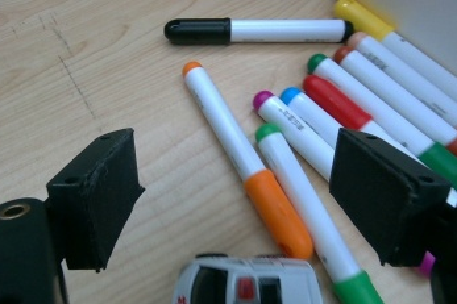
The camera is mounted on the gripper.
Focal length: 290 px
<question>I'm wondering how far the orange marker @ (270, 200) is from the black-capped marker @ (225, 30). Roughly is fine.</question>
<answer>125 millimeters.</answer>
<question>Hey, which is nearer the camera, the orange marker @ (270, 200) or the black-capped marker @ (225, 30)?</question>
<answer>The orange marker.</answer>
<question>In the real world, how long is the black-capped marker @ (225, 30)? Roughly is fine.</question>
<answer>133 millimeters.</answer>
